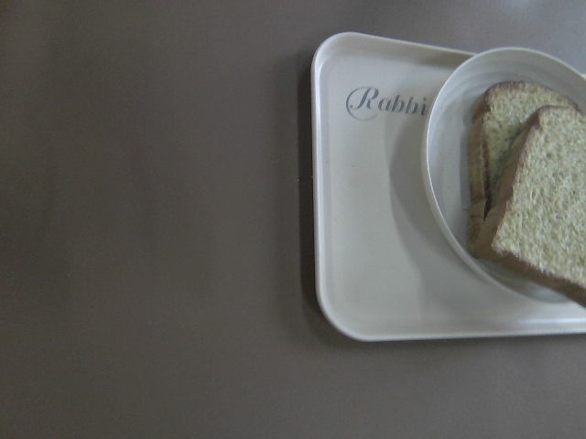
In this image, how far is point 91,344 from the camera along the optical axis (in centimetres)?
23.7

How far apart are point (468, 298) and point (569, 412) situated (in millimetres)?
118

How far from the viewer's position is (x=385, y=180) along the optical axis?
305 mm

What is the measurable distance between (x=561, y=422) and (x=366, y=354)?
16.5cm

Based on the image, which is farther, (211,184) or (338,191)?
(338,191)

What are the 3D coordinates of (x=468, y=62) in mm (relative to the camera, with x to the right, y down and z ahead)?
(131, -120, 319)

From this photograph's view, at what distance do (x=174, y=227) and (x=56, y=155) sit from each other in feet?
0.26

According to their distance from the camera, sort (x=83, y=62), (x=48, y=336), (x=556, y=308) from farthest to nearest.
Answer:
(x=556, y=308) > (x=83, y=62) > (x=48, y=336)

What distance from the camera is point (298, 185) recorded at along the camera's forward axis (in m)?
0.29

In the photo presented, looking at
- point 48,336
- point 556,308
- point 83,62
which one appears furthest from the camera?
point 556,308

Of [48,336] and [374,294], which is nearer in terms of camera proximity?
[48,336]

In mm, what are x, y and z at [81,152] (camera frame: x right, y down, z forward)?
(-126, -42, 253)

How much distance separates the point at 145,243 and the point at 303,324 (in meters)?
0.11

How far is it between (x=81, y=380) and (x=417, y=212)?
0.780 ft

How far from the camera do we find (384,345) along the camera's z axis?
0.28 meters

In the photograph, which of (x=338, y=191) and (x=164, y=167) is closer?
(x=164, y=167)

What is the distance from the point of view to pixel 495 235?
283 millimetres

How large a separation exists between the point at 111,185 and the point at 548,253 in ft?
0.94

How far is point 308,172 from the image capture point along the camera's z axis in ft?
0.95

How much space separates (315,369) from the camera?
0.881 feet

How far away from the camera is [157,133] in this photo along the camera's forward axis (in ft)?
0.88

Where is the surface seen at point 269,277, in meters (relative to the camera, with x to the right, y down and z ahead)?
(-0.015, 0.035, 0.271)

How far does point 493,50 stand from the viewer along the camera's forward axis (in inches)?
12.79
